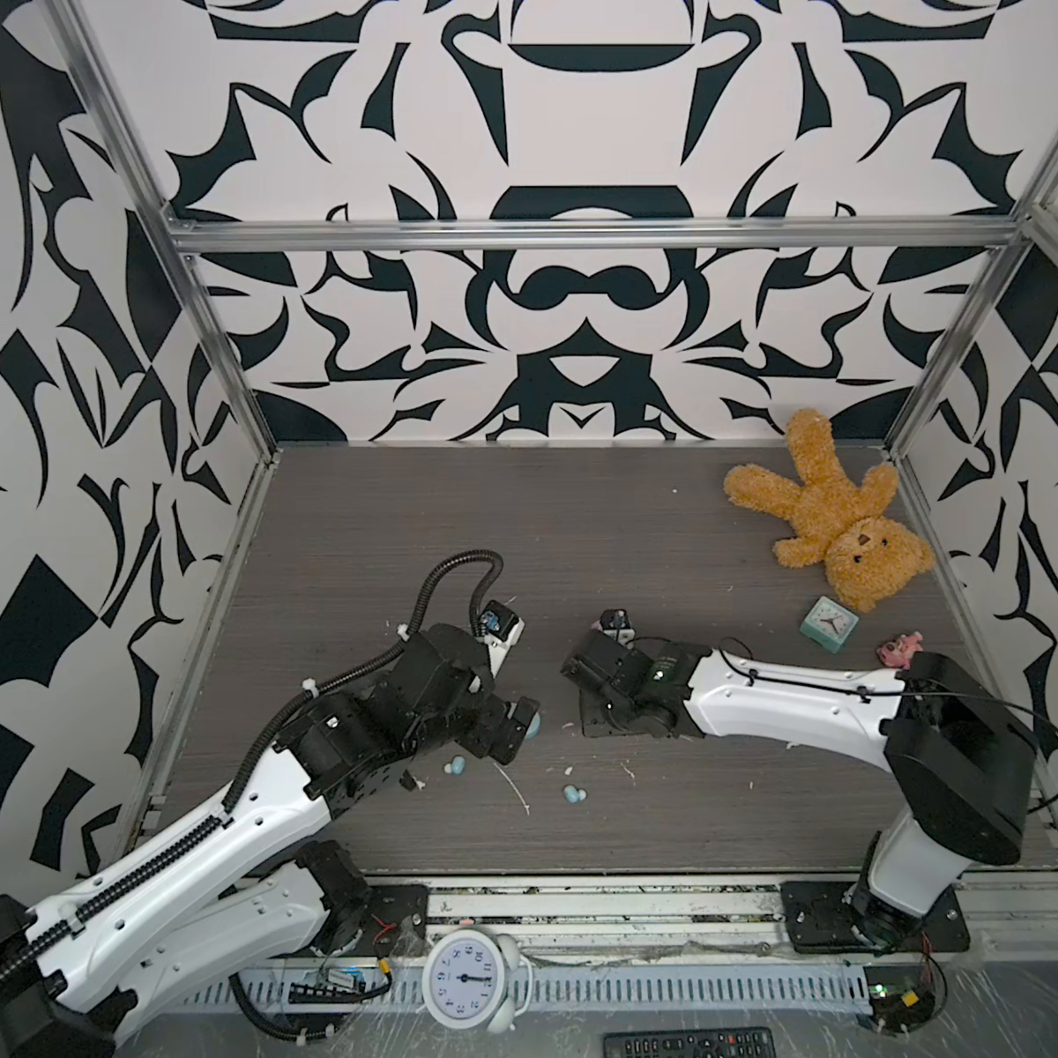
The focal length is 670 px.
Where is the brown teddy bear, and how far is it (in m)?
(871, 556), 0.981 m
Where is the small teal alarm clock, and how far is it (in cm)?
(827, 621), 99.1 cm
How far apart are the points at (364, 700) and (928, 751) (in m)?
0.433
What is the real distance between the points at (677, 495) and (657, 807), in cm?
52.9
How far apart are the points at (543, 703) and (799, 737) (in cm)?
44.1
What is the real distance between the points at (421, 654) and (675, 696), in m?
0.229
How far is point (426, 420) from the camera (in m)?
1.247
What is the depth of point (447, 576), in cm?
54.5
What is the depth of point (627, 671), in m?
0.678
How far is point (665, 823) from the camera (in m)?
0.835
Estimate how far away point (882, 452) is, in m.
1.276
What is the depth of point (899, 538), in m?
0.984
